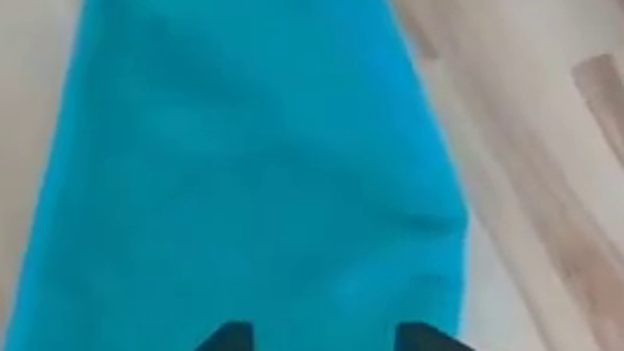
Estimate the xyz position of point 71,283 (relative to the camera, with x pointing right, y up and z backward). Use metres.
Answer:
(-0.090, -0.041, -0.279)

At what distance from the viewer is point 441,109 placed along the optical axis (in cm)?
32.0

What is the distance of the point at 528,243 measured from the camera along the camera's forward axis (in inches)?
12.00

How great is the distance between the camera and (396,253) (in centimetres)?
28.5

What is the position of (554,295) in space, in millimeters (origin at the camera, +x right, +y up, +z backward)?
(92, -47, -299)

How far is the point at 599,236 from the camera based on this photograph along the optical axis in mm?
308

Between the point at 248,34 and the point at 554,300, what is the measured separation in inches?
6.15

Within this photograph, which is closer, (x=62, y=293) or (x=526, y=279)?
(x=62, y=293)

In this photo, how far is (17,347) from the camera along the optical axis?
10.71 inches

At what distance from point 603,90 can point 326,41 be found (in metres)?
0.12

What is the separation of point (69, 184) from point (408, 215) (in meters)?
0.13

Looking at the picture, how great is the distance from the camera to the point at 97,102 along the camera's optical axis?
0.978ft

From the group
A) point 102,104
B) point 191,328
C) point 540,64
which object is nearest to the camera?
point 191,328

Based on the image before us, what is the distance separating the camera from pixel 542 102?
324 millimetres

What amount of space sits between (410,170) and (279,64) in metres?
0.06

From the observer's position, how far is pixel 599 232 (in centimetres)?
30.8

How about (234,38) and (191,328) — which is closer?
(191,328)

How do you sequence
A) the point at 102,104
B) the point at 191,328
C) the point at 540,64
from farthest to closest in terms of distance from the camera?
1. the point at 540,64
2. the point at 102,104
3. the point at 191,328

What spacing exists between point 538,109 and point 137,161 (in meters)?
0.16

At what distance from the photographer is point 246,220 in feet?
0.94

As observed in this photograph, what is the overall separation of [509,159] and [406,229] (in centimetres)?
5.9

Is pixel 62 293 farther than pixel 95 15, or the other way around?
pixel 95 15

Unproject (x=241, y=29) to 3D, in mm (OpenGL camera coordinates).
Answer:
(-28, 56, -299)
